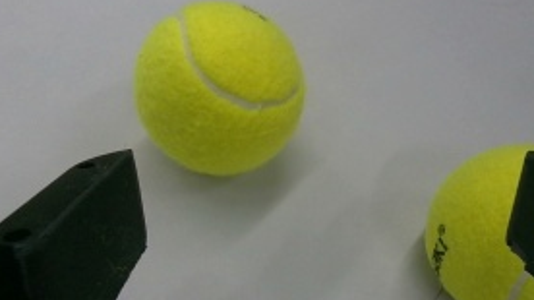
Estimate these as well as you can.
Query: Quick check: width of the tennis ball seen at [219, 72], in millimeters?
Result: It's about 61 mm across.
